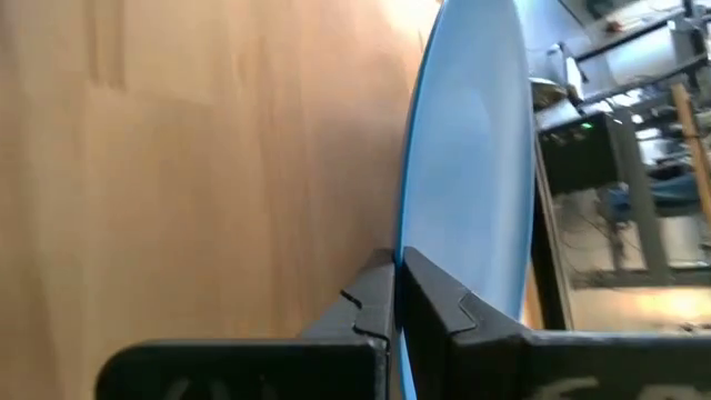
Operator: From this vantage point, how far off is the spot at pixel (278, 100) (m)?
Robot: 0.171 m
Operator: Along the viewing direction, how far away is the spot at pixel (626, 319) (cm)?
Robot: 317.1 cm
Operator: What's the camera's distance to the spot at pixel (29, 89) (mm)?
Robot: 109 mm
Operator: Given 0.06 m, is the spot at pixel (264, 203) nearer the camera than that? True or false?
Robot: False
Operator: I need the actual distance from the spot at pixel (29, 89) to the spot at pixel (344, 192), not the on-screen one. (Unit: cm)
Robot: 12.6 cm
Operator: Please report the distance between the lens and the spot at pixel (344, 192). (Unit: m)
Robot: 0.188 m
